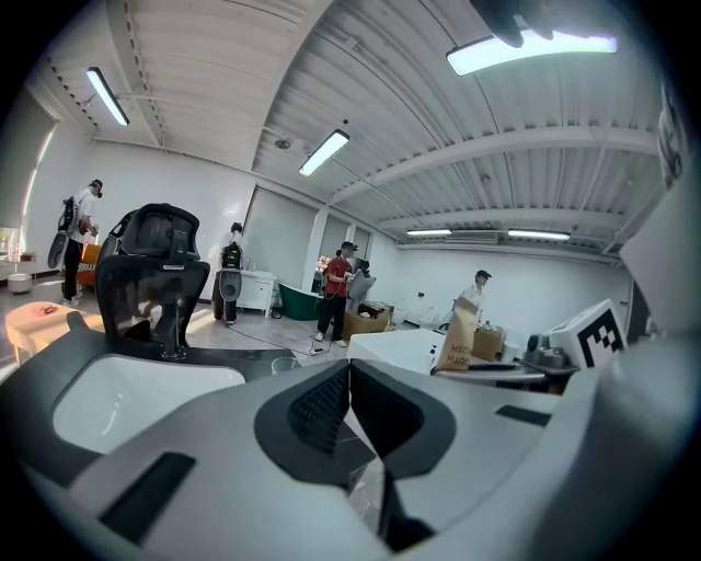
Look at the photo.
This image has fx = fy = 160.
Question: Is the spot at pixel x=446, y=151 in excess of 3 m from the lens? Format: JSON
Answer: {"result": false}

Question: Find the real distance, not the image one, between the spot at pixel x=368, y=308 and the spot at pixel x=238, y=167. (Unit: metres) Format: JSON
Answer: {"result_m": 3.77}

Question: distance camera the spot at pixel x=368, y=308
(Unit: metres) Format: JSON
Answer: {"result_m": 2.96}

